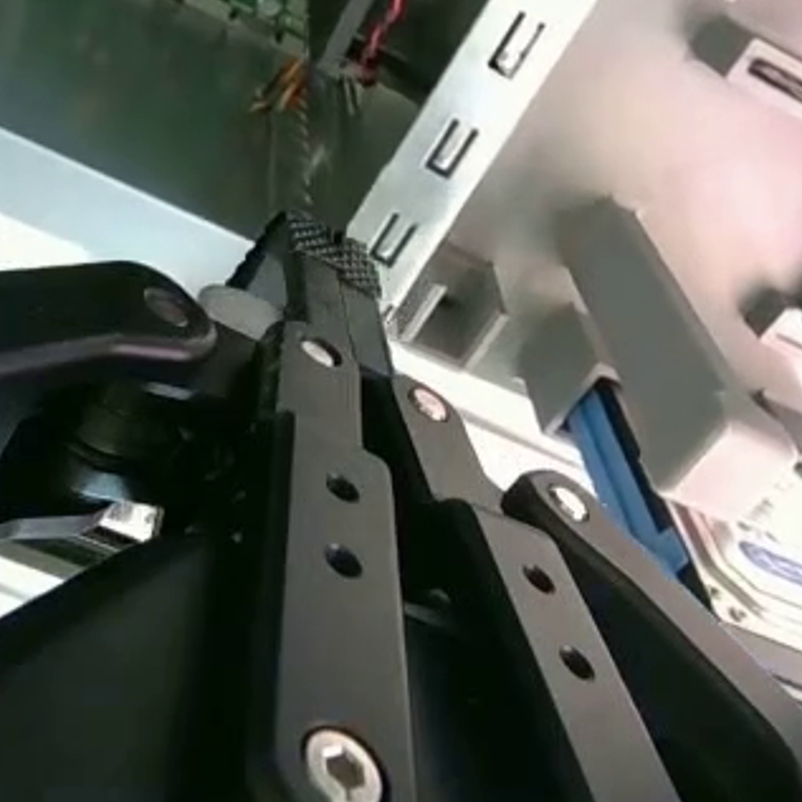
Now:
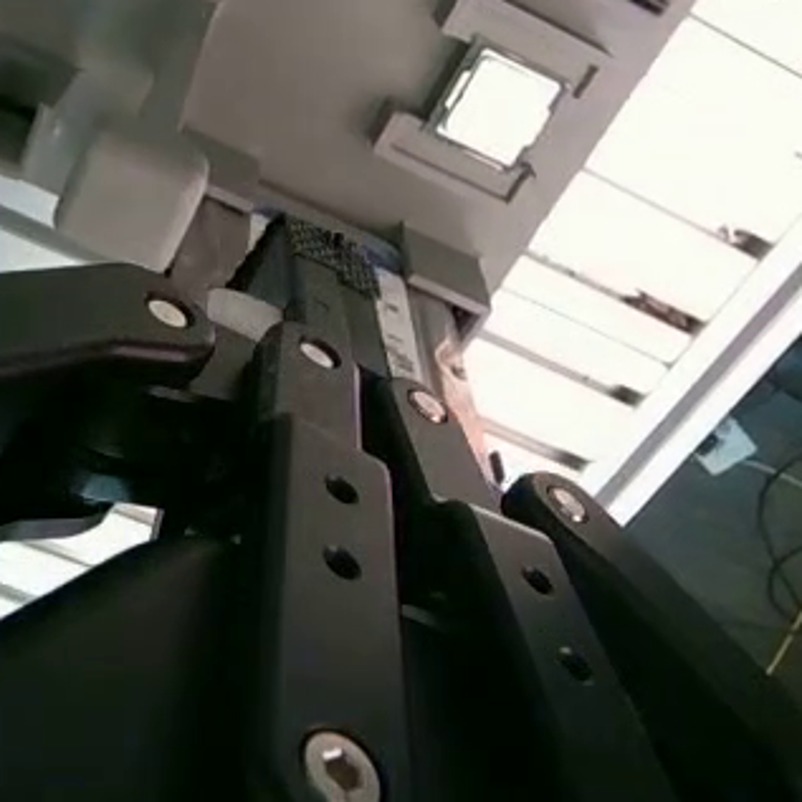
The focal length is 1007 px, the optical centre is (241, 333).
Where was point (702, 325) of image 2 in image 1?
out of view
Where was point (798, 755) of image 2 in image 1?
on the gripper
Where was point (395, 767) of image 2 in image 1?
on the gripper
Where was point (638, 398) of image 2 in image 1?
out of view
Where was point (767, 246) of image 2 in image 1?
out of view
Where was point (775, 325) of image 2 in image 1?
out of view
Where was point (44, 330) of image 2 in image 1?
on the gripper
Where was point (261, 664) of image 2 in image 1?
on the gripper
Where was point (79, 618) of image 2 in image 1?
on the gripper
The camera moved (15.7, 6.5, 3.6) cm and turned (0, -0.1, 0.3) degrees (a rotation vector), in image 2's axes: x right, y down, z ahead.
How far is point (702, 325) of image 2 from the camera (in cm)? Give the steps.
Same point in image 1: out of view, so can't triangulate
Depth by eye ~ 40.9 cm
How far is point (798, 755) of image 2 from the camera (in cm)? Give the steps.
Same point in image 1: it moves with the camera, so can't triangulate
Depth by eye ~ 9.5 cm
